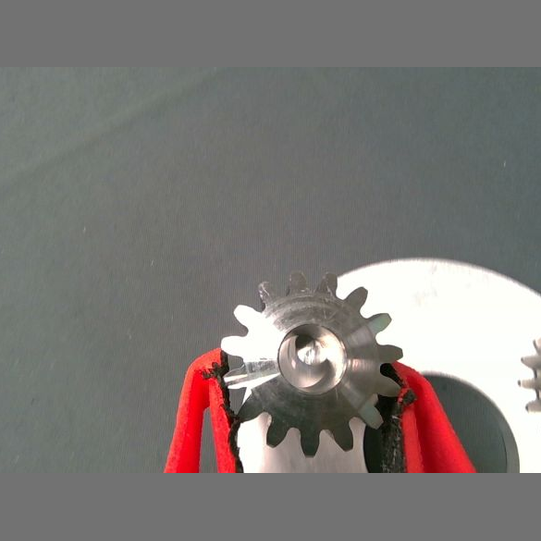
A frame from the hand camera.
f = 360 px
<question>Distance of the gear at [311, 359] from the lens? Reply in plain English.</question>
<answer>It's 8 cm away.</answer>
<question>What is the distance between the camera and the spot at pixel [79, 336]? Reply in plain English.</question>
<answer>Somewhere near 14 cm.</answer>
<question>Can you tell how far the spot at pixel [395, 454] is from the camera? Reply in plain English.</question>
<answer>I'd estimate 7 cm.</answer>
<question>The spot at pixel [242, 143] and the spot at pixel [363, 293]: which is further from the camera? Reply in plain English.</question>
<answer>My answer is the spot at pixel [242, 143].</answer>
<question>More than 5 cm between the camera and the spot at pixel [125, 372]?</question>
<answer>yes</answer>
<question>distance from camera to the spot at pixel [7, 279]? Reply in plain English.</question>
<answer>It's 15 cm away.</answer>
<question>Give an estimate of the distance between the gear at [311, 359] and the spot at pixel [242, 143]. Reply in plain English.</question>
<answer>My estimate is 12 cm.</answer>
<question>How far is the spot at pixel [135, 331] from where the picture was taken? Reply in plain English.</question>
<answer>14 cm or so.</answer>
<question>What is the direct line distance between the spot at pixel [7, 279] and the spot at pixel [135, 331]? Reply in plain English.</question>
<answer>About 6 cm apart.</answer>
